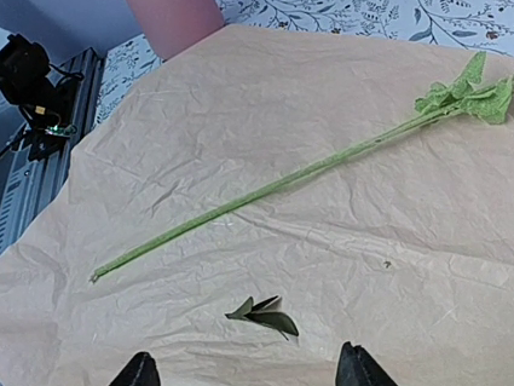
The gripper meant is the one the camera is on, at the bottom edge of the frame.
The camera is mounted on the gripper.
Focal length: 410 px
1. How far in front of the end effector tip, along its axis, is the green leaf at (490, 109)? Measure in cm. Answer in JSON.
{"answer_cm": 24.2}
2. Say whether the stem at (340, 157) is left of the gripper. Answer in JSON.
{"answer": false}
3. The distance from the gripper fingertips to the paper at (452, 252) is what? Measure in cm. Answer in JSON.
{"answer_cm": 23.4}
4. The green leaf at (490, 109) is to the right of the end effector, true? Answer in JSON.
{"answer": true}
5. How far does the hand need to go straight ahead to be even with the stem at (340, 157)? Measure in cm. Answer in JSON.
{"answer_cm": 26.8}
